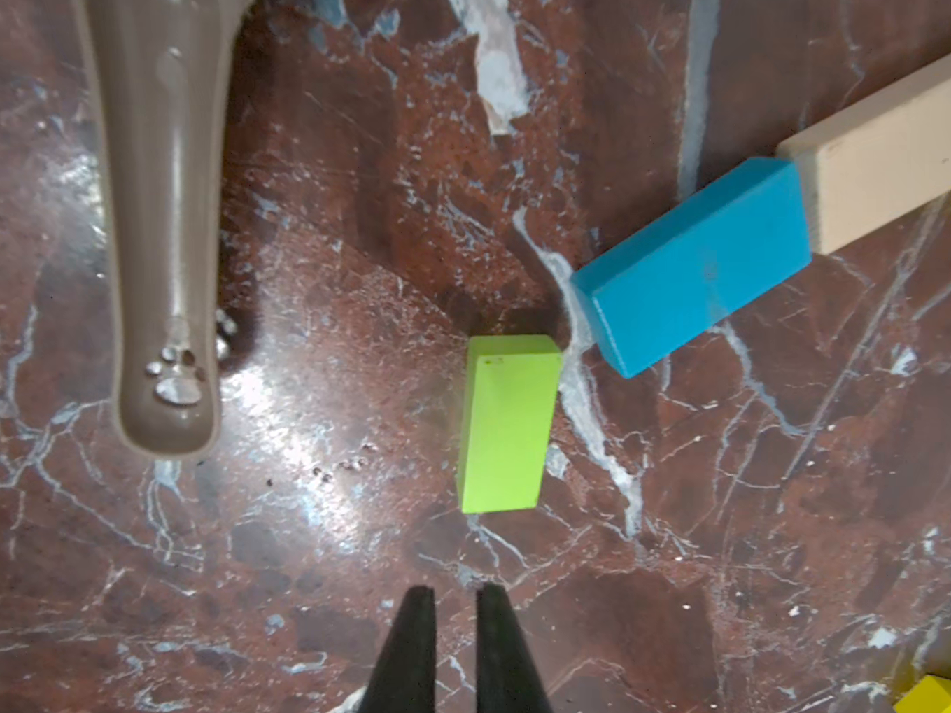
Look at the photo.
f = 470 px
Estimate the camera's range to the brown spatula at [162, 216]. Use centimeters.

8.8 cm.

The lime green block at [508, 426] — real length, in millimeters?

52 mm.

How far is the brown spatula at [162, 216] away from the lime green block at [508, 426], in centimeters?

9.4 cm.

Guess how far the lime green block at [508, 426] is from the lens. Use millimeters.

133 mm.

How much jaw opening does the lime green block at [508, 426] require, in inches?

1.0 in.

